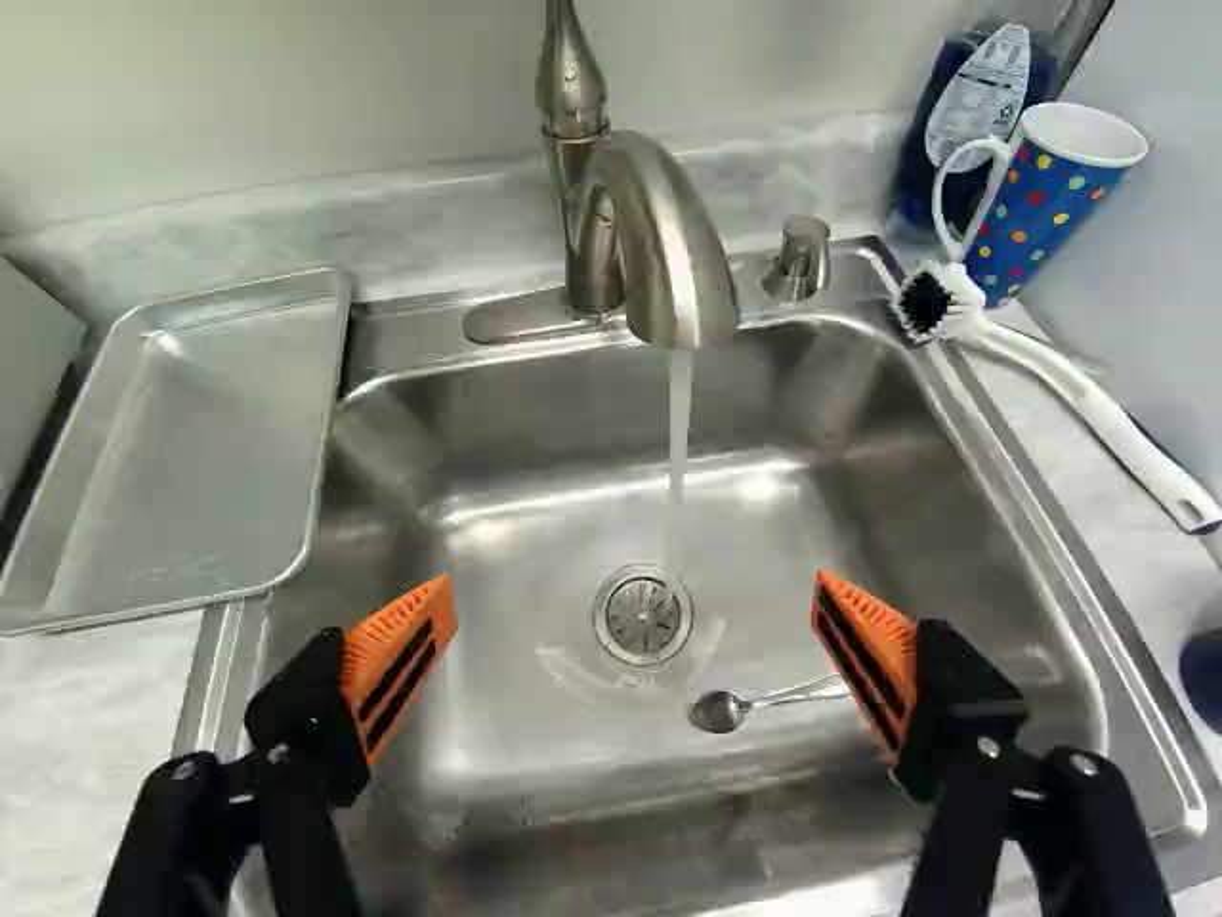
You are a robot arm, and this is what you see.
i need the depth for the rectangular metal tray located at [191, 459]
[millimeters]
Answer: 368 mm
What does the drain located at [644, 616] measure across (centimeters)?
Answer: 11.1 cm
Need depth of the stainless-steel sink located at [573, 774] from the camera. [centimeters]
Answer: 44.5 cm
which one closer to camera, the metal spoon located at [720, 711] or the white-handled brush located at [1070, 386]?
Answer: the white-handled brush
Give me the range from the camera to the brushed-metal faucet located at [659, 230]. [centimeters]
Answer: 19.2 cm
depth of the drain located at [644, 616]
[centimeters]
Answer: 51.9 cm
